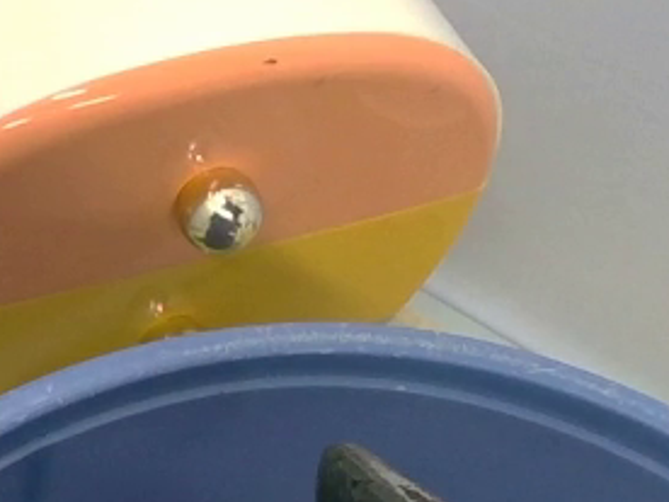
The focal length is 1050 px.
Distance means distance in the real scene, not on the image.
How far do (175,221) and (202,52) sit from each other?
0.178 ft

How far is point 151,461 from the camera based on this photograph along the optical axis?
0.621 ft

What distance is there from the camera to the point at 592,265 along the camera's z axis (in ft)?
1.70

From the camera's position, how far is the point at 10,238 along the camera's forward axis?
0.26m

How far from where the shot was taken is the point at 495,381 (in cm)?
19.4

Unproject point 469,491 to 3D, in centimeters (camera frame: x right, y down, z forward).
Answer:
(2.4, 4.5, 20.2)

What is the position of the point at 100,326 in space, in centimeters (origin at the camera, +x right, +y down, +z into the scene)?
(-7.1, 2.3, 30.9)

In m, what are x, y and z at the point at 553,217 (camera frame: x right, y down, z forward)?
(0.095, -0.015, 0.507)

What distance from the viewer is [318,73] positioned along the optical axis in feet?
0.85

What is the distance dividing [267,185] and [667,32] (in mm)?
203

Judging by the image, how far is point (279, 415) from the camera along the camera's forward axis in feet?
0.63

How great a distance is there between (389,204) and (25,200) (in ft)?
0.39

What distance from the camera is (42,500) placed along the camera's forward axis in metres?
0.18

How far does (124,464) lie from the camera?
0.610 feet

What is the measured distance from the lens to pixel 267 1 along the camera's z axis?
0.854 ft
